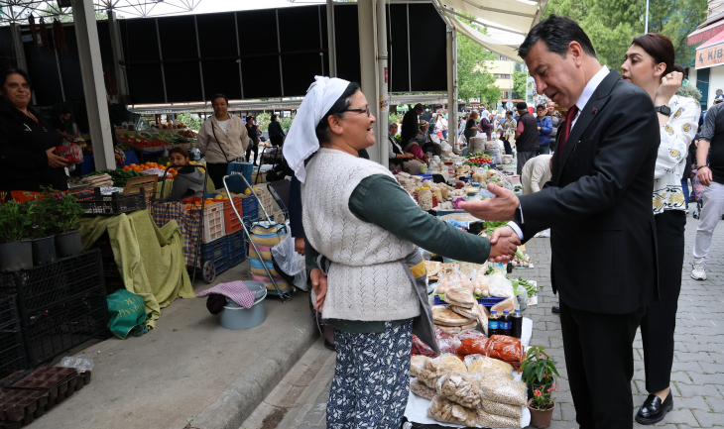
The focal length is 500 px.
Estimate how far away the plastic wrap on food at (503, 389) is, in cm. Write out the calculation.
Opposite edges: (480, 385), (526, 392)
Physical size ~ 29.0 cm
Size in pixels = sqrt((526 - 480)**2 + (392 - 385)**2) = 47 px
Depth = focal length * physical size / size in pixels = 500 * 29.0 / 47 = 308.5 cm
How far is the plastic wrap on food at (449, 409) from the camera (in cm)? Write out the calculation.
Opposite edges: (429, 405), (476, 423)
Physical size ~ 31.3 cm
Size in pixels = sqrt((476 - 429)**2 + (423 - 405)**2) = 50 px
Depth = focal length * physical size / size in pixels = 500 * 31.3 / 50 = 313.0 cm
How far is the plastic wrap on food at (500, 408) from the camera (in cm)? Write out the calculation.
Opposite edges: (479, 405), (522, 413)
Physical size ~ 26.9 cm
Size in pixels = sqrt((522 - 479)**2 + (413 - 405)**2) = 44 px
Depth = focal length * physical size / size in pixels = 500 * 26.9 / 44 = 305.7 cm
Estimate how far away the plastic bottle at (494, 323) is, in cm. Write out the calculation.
Opposite edges: (491, 310), (490, 336)
Physical size ~ 21.9 cm
Size in pixels = sqrt((491 - 490)**2 + (336 - 310)**2) = 26 px
Depth = focal length * physical size / size in pixels = 500 * 21.9 / 26 = 421.2 cm
